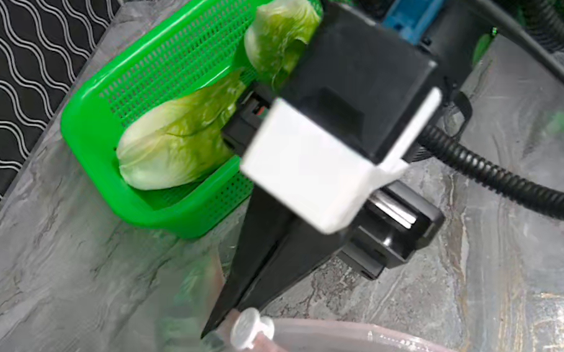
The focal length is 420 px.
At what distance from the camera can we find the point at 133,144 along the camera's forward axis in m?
0.482

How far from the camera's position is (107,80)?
54.2 cm

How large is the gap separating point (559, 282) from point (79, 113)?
1.767ft

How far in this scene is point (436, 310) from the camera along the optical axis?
383 mm

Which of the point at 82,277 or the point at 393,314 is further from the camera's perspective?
the point at 82,277

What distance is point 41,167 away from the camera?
61.0 cm

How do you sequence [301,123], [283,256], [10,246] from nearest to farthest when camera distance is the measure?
[301,123]
[283,256]
[10,246]

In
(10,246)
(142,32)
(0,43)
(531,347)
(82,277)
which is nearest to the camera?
(531,347)

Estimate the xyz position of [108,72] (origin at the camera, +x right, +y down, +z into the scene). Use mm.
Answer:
(-227, -123, 543)

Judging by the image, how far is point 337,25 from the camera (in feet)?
0.365

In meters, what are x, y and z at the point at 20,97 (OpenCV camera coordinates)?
(-0.424, -0.117, 0.662)

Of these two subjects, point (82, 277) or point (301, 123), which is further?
point (82, 277)

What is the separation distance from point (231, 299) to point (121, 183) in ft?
1.064

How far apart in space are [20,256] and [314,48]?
1.806ft

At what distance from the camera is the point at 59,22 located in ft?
2.414

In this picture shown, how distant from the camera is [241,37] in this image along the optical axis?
0.636 metres

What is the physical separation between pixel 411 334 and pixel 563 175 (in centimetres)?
22.1

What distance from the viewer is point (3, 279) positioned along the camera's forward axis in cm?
49.7

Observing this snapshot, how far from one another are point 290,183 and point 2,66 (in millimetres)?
697

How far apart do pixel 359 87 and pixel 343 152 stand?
15 mm

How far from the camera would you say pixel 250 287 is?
0.610 ft

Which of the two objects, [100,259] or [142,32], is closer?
[100,259]

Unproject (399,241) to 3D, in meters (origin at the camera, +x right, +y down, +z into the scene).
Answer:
(0.053, 0.029, 0.192)
